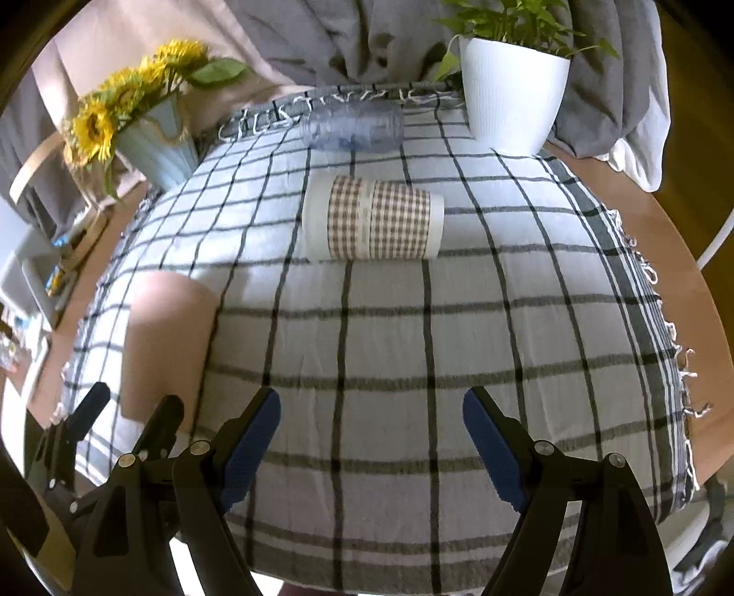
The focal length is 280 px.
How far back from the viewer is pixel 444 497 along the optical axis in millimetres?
133

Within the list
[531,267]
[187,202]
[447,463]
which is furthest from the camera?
[187,202]

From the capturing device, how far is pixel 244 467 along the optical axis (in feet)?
0.23

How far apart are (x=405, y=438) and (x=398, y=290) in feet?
0.34

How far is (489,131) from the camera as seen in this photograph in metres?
0.28

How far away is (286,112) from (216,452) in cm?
53.0

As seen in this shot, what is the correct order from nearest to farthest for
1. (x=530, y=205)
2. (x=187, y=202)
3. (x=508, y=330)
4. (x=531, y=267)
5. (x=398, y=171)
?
1. (x=508, y=330)
2. (x=531, y=267)
3. (x=530, y=205)
4. (x=398, y=171)
5. (x=187, y=202)

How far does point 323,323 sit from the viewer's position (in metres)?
0.20

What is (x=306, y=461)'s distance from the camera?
153 millimetres

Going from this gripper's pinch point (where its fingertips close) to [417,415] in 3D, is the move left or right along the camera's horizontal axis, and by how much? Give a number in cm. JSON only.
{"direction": "right", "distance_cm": 2.7}

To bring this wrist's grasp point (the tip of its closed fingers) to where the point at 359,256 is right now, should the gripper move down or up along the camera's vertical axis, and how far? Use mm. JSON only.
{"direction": "up", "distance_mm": 78}

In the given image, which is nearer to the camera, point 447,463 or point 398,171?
point 447,463

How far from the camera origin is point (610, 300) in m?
0.17

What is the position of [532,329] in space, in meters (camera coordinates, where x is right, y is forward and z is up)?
(0.114, 0.175, -0.011)

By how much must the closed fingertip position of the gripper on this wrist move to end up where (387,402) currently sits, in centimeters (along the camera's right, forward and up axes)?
(0.9, 3.7, -1.7)

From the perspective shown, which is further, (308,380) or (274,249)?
(274,249)

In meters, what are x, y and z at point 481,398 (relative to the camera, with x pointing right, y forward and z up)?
(0.041, 0.096, -0.031)

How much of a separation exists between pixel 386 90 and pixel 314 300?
0.41 m

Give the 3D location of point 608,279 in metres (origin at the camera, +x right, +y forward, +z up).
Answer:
(0.212, 0.183, 0.031)

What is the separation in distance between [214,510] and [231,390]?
150 mm

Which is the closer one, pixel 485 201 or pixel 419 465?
pixel 419 465

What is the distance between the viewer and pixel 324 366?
184 mm

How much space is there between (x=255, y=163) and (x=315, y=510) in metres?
0.42

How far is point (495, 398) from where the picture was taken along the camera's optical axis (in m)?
0.16

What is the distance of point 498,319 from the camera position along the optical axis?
0.601ft

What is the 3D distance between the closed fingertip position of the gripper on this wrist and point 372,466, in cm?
5.6

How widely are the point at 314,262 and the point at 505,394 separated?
17.6 cm
